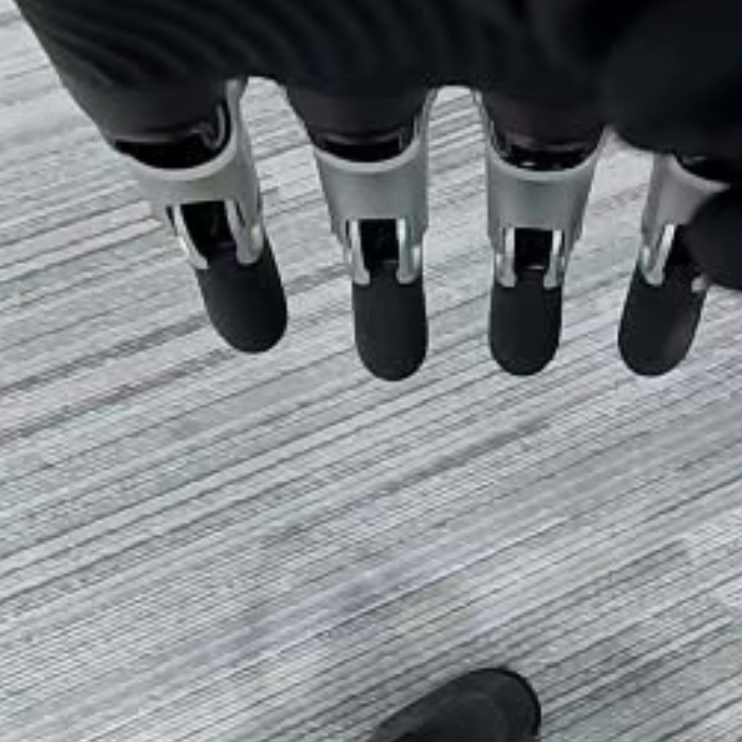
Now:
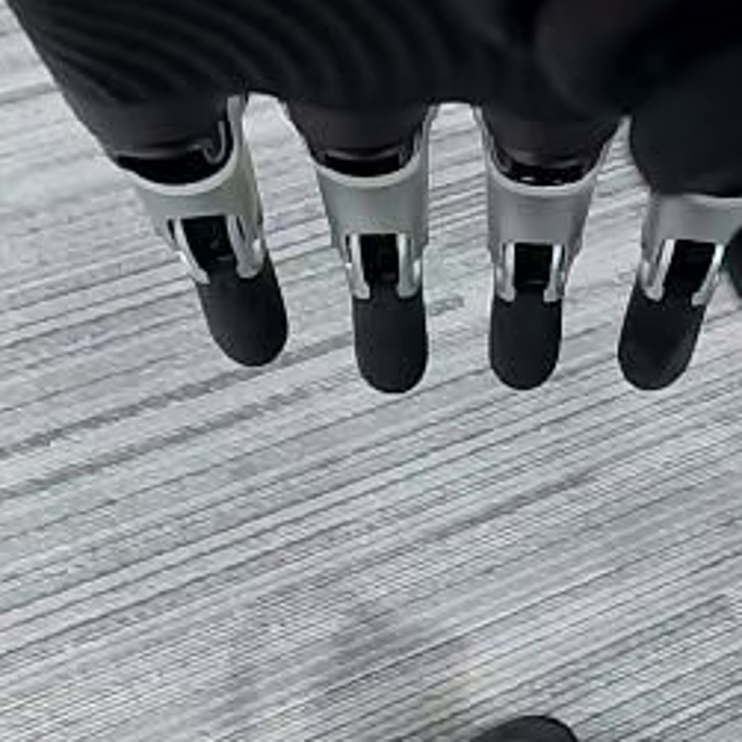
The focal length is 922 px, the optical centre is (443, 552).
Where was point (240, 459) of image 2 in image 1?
[181, 418]
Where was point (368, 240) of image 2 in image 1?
on the gripper
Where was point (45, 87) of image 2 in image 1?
out of view
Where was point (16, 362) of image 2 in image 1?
out of view
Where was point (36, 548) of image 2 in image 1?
out of view
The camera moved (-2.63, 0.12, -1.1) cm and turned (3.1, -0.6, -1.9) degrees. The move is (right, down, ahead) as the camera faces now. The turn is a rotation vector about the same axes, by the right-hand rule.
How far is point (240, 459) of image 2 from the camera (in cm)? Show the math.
In image 1: (181, 418)
Lens distortion: small
Without the rotation = (181, 418) rotated by (-3.1, 0.6, 1.9) degrees = (197, 461)
Disparity in x = 197 − 240 = -43 px
Pixels from centre = 197 − 443 = -246 px
Depth = (focal length × move right − pixels from centre × move ahead) ÷ disparity = (922 × (-2.63) − (-246) × (-1.1)) ÷ (-43) = (-2424.86 − 270.6) ÷ (-43) = -2695.46 ÷ (-43) = 62.7 cm
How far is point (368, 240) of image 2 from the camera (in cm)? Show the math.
In image 1: it moves with the camera, so can't triangulate
Estimated depth ≈ 16.6 cm
